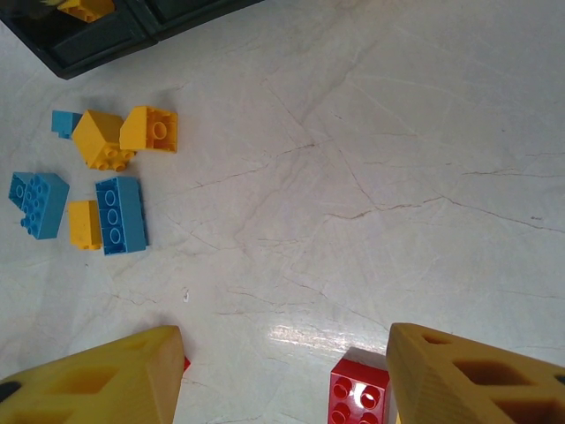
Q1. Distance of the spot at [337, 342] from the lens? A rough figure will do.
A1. 9 in.

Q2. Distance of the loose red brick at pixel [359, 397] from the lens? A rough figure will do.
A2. 8 in.

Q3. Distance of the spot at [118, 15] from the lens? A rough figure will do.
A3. 10 in.

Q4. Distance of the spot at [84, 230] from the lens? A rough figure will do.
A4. 12 in.

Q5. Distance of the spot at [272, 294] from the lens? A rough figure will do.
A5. 10 in.

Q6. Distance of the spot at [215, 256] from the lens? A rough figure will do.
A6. 10 in.

